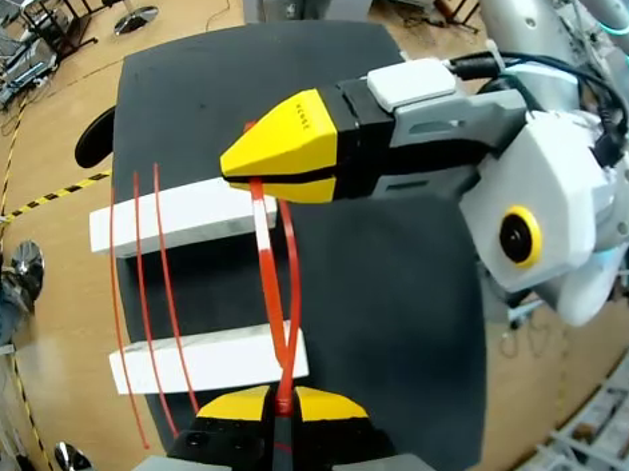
Which is nearest the camera out of the spot at pixel 249,178 and the spot at pixel 358,34? Use a full sentence.
=> Comparing the spot at pixel 249,178 and the spot at pixel 358,34, the smaller distance from the camera belongs to the spot at pixel 249,178.
Which is nearest the camera out of the spot at pixel 217,239 and the spot at pixel 242,220? Use a full sentence.
=> Comparing the spot at pixel 217,239 and the spot at pixel 242,220, the smaller distance from the camera belongs to the spot at pixel 242,220.
Which is nearest the camera out of the spot at pixel 171,379 and the spot at pixel 75,228? Use a full sentence.
=> Comparing the spot at pixel 171,379 and the spot at pixel 75,228, the smaller distance from the camera belongs to the spot at pixel 171,379.
How far does the spot at pixel 43,272 lie from the point of view of this shot? Use a full sentence.
=> The range from the camera to the spot at pixel 43,272 is 1.026 m.
